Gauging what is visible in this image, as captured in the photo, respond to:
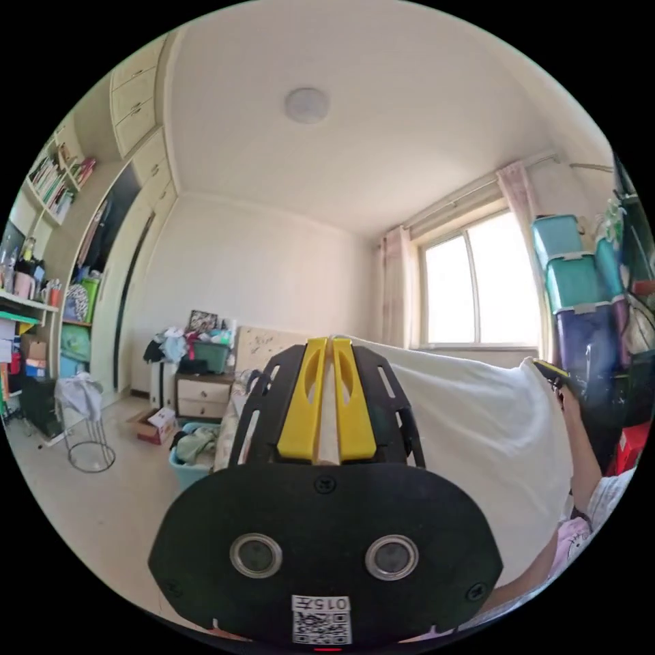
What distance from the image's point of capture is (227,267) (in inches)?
104.78

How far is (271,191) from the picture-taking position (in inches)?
104.34

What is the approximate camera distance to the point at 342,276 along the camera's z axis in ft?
11.562

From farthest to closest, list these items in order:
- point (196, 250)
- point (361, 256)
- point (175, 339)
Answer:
point (361, 256) > point (196, 250) > point (175, 339)

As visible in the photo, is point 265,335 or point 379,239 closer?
point 265,335

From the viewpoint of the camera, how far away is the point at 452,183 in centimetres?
201.4

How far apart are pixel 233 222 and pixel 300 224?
1231 mm

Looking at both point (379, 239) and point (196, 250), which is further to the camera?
point (379, 239)

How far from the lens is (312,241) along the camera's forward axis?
10.889 feet

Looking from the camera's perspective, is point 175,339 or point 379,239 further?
point 379,239

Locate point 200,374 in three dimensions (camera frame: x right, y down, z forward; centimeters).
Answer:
(-152.7, 48.7, 193.3)

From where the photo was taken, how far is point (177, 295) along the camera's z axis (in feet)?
7.529

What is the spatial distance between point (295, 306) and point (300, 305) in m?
0.099

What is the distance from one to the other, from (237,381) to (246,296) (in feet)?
4.397

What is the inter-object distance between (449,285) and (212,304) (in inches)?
142.81

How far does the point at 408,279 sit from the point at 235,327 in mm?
2831

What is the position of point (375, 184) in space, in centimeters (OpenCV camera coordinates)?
(72.6, -233.0, 240.6)

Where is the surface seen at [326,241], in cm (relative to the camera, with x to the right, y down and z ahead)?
(-5.3, -178.6, 344.8)

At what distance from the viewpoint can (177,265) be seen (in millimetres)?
2305

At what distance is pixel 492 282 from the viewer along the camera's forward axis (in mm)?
1920

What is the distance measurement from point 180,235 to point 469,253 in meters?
4.530

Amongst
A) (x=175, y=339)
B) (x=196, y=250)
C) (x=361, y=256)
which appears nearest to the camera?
(x=175, y=339)

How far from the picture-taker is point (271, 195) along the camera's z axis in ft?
9.017
